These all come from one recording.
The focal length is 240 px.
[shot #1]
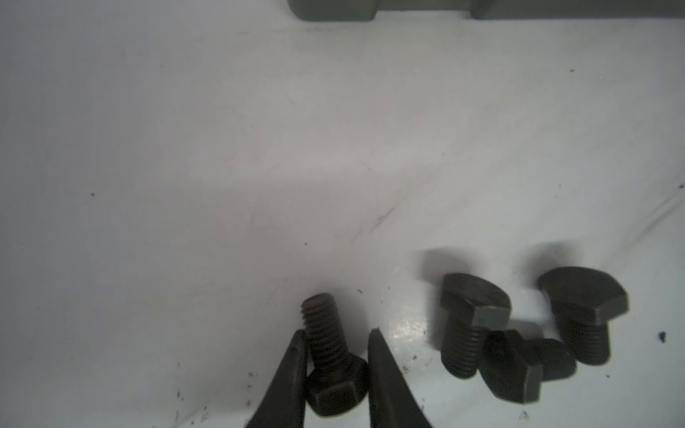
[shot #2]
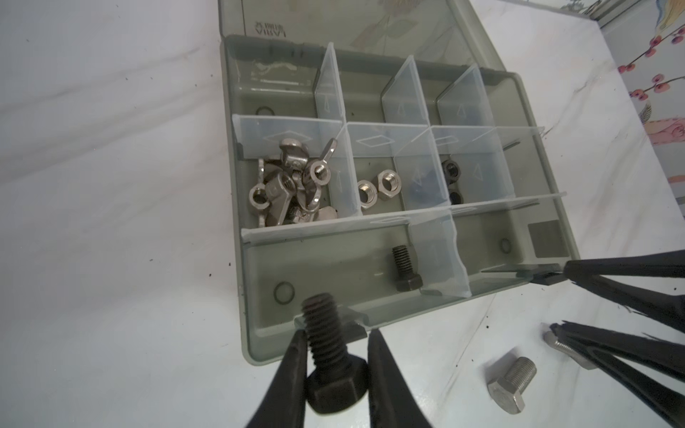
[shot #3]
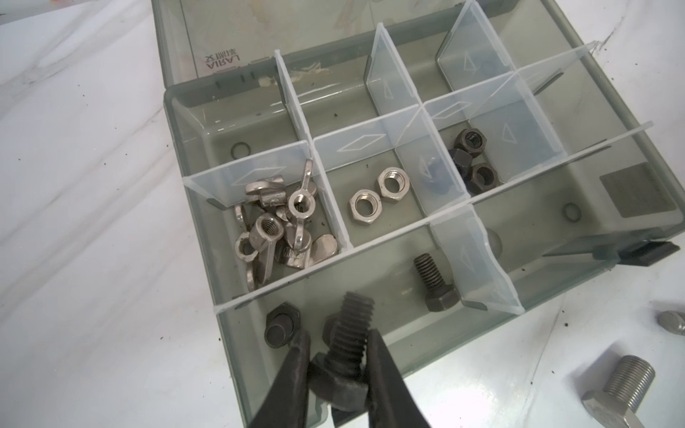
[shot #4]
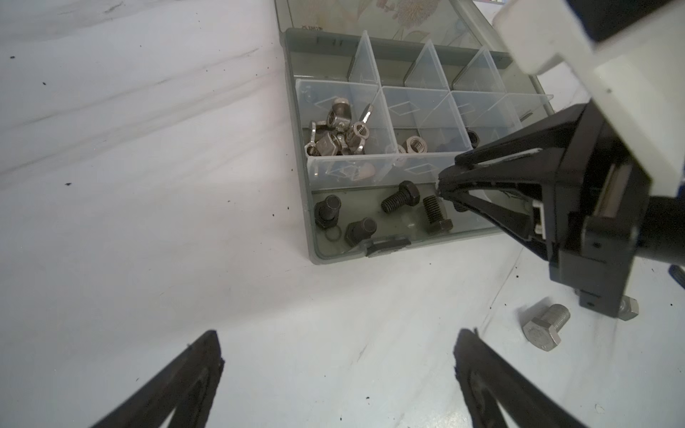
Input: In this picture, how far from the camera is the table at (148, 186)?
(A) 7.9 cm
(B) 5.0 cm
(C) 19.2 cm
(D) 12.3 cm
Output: (C) 19.2 cm
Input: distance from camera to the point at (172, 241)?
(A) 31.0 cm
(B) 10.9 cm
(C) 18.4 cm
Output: (C) 18.4 cm
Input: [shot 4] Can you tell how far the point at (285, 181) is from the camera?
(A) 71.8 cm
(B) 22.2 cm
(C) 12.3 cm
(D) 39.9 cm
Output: (B) 22.2 cm
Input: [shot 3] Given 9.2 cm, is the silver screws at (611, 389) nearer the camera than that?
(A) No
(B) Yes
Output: (A) No
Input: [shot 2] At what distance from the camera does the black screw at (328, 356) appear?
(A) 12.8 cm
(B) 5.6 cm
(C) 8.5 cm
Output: (C) 8.5 cm
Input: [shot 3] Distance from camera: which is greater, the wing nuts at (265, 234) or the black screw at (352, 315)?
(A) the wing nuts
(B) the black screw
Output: (A) the wing nuts
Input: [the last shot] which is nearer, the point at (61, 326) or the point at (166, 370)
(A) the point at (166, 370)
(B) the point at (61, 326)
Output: (A) the point at (166, 370)
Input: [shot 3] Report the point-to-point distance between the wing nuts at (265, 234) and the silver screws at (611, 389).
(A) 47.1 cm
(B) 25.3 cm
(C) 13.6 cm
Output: (B) 25.3 cm
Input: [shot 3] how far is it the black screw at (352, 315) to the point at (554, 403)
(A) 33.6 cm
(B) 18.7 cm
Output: (B) 18.7 cm
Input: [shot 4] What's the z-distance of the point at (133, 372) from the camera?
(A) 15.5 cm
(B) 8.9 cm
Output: (A) 15.5 cm
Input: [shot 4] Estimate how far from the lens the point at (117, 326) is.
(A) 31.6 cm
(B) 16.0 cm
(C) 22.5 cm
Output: (B) 16.0 cm
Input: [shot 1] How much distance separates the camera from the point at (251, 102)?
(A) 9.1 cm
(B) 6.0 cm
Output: (A) 9.1 cm
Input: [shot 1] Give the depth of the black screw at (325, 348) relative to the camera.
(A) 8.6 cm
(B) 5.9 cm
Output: (A) 8.6 cm
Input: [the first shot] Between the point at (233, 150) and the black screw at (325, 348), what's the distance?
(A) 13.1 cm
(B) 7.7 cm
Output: (B) 7.7 cm
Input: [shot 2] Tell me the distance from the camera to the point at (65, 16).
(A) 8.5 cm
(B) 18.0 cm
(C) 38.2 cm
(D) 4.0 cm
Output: (B) 18.0 cm
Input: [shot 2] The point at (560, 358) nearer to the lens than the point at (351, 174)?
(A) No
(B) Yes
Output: (A) No
